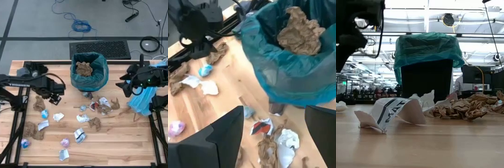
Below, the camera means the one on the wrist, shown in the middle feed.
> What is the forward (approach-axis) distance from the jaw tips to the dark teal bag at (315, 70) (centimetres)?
12.5
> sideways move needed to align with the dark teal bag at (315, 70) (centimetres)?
right by 7.3
